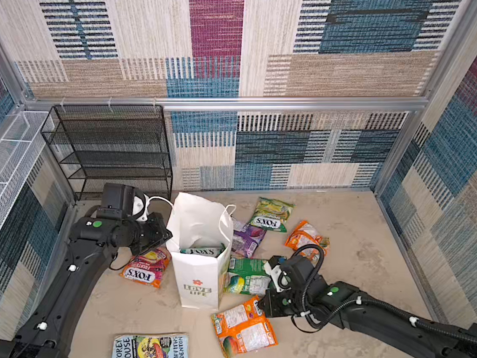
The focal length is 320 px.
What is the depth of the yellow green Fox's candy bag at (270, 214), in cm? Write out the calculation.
Real size ~ 12.1 cm
Opposite edges: (253, 210), (287, 218)
Size in pixels = sqrt((287 - 253)**2 + (218 - 210)**2) = 35 px
Distance from the camera = focal length * real size / size in pixels = 320 * 12.1 / 35 = 110.6 cm
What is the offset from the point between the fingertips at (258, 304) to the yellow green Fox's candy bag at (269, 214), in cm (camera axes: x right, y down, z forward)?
7.5, -24.9, 26.9
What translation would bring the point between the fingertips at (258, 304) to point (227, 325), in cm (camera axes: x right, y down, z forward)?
-8.2, 5.7, 0.4
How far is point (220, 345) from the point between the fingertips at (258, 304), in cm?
14.9
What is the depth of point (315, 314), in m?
0.641
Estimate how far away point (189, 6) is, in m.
0.779
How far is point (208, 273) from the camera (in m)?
0.779
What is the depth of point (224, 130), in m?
1.082
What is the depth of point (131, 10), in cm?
78.3
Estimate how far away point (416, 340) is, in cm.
48.7
